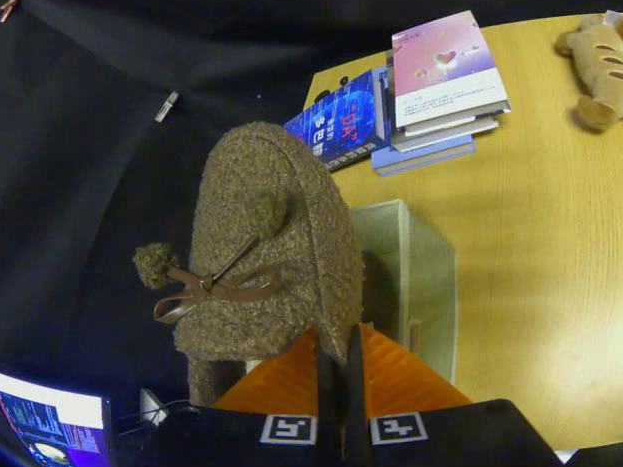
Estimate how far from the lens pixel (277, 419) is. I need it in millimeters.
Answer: 74 mm
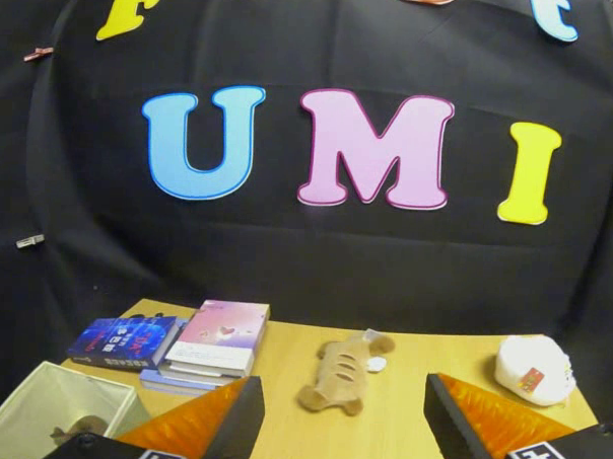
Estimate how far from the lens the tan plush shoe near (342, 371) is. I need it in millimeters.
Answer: 556 mm
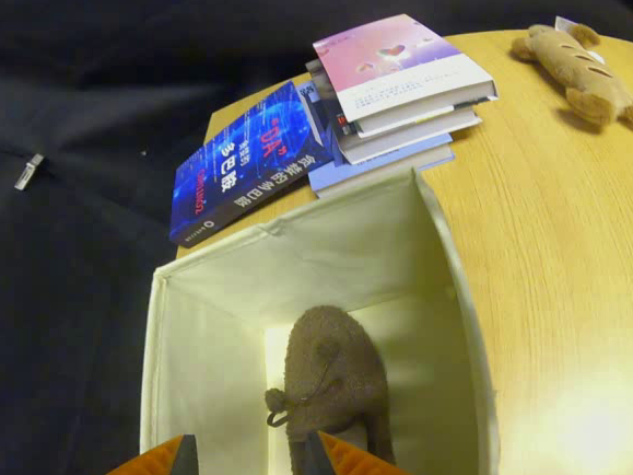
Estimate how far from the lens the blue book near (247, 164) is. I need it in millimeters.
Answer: 455 mm
